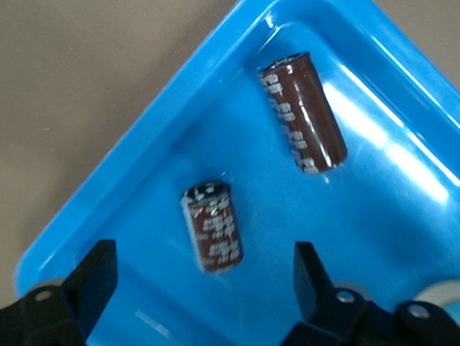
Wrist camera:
(1) How far to go forward till I'm level with the blue tray seen at [415, 213]? Use centimetres. Round it. Spell it out.
Solution: six centimetres
(2) How far to go forward till I'm level with the dark cylindrical electrolytic capacitor seen at [291, 83]? Use centimetres. Round it. Spell it out.
Solution: two centimetres
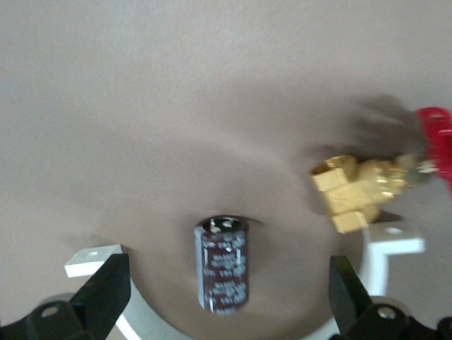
(3) How far to go forward till I'm level with the white C-shaped bracket seen at [146, 329]? Use centimetres. Round it. Spell it out.
Solution: four centimetres
